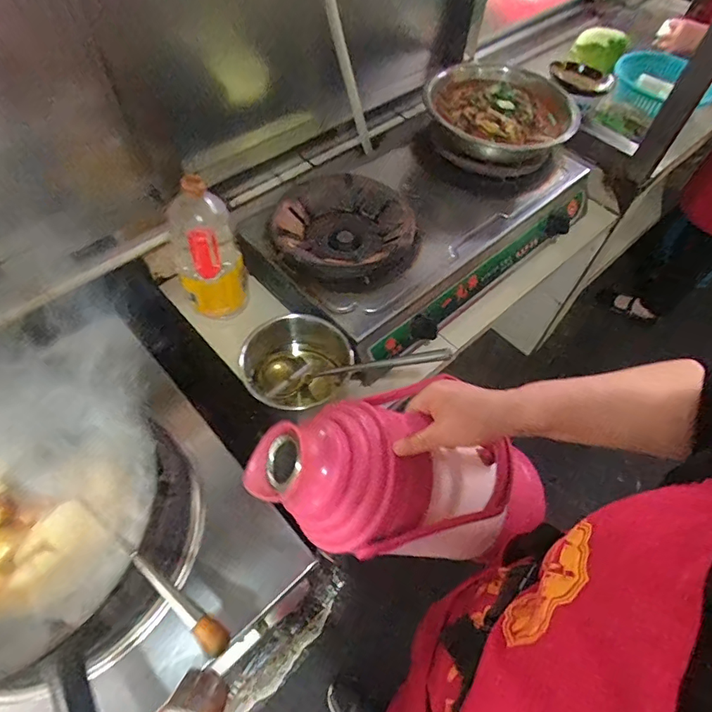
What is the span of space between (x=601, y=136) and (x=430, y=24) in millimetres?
459

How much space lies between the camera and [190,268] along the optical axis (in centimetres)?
81.9

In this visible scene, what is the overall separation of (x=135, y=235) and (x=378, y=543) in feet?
2.837

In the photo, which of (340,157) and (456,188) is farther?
(340,157)

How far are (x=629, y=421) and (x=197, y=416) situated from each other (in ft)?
2.039

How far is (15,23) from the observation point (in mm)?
796

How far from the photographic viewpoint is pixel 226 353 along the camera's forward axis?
88.9cm

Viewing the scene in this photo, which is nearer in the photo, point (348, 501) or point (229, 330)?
point (348, 501)

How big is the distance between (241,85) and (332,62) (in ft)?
0.652

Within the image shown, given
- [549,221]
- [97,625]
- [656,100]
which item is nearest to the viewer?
[97,625]

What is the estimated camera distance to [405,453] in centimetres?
45.7

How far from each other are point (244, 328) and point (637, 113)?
105.4 cm

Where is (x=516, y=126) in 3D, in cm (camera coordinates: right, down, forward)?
(31.6, -45.4, 94.5)

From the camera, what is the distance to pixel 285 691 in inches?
45.23

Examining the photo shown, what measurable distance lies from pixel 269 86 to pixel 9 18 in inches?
17.45

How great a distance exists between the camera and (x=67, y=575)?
552 mm

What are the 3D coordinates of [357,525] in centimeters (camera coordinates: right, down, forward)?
(0.2, 16.4, 46.1)

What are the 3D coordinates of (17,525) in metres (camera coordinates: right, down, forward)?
(-0.437, 0.220, 0.619)

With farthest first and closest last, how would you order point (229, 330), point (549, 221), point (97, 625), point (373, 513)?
point (549, 221) > point (229, 330) > point (97, 625) > point (373, 513)

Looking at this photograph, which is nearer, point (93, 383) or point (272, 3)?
point (93, 383)

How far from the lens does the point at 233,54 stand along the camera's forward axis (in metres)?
0.974

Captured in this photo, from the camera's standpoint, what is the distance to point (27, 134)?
876 mm

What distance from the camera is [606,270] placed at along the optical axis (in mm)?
1581
